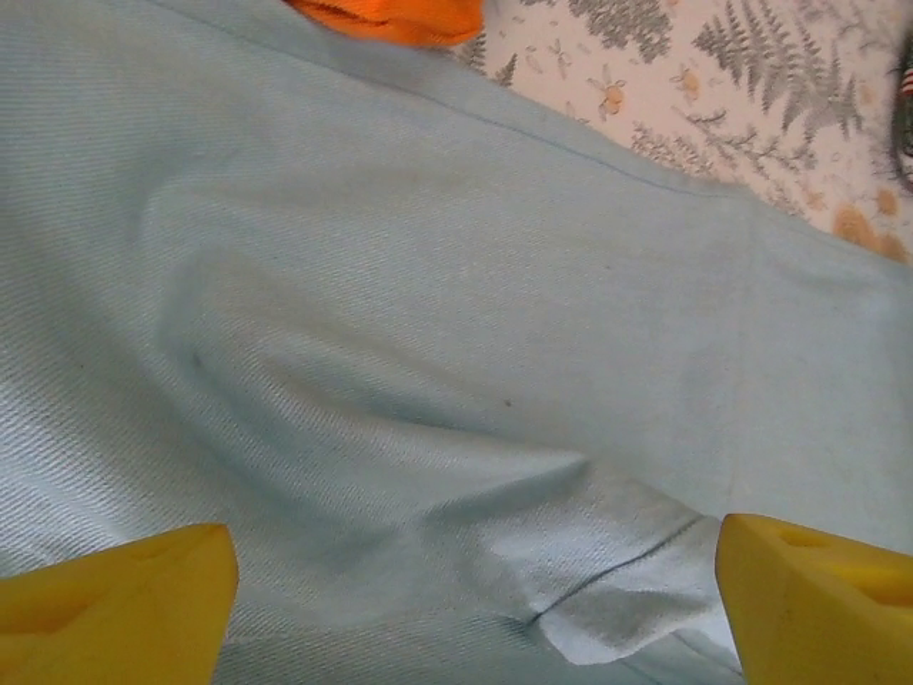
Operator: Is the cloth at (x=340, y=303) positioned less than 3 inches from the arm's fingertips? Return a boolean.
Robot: false
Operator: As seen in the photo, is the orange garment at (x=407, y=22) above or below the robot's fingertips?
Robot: In the photo, the orange garment at (x=407, y=22) is above the robot's fingertips.
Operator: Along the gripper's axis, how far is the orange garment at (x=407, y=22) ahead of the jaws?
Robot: 135 millimetres.
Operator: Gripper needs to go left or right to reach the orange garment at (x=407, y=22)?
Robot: That's left.
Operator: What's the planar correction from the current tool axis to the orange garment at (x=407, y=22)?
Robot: It's 20 millimetres to the left and 87 millimetres up in the gripper's frame.
